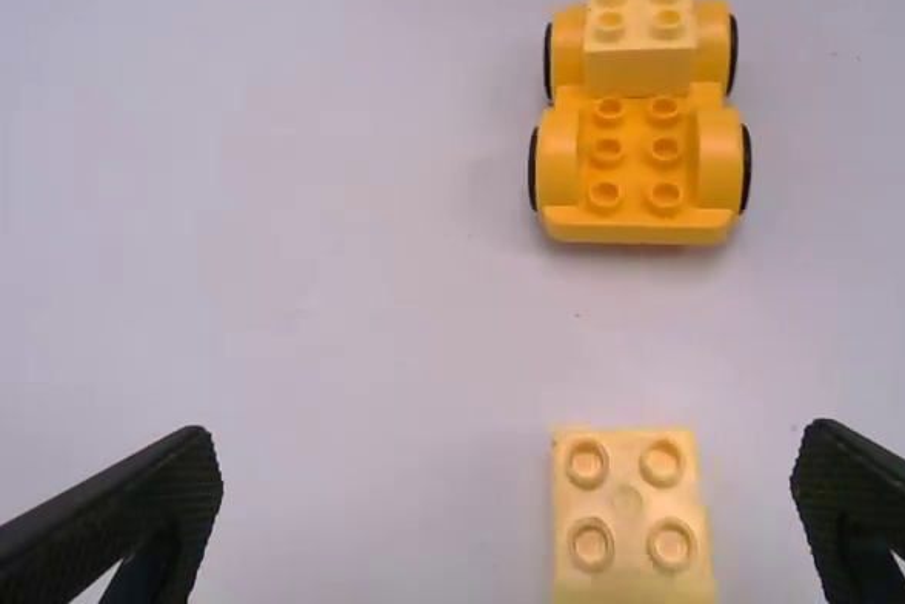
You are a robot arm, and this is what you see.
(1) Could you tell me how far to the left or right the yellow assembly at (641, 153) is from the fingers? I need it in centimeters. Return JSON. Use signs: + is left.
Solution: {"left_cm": -4}
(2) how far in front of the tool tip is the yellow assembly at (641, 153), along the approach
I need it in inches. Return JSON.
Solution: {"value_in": 4}
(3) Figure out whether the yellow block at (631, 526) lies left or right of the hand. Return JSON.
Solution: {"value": "right"}
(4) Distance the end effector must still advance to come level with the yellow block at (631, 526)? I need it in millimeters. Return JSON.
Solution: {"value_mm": 15}
